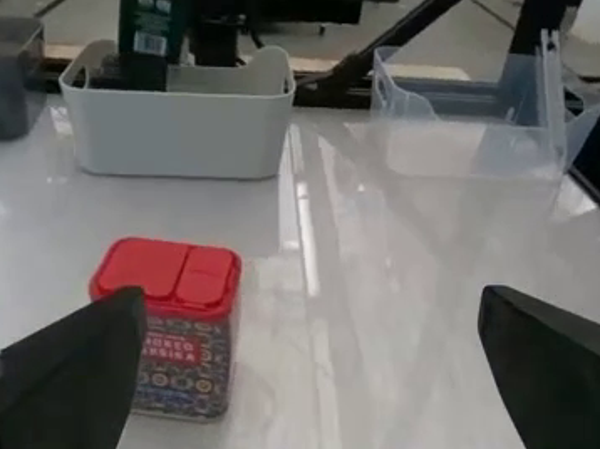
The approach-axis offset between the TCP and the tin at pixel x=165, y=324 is 111 mm.
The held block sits 422 mm from the gripper's fingertips.
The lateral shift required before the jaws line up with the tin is 55 mm left.
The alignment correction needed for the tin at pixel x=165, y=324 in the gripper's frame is 55 mm left and 72 mm down.
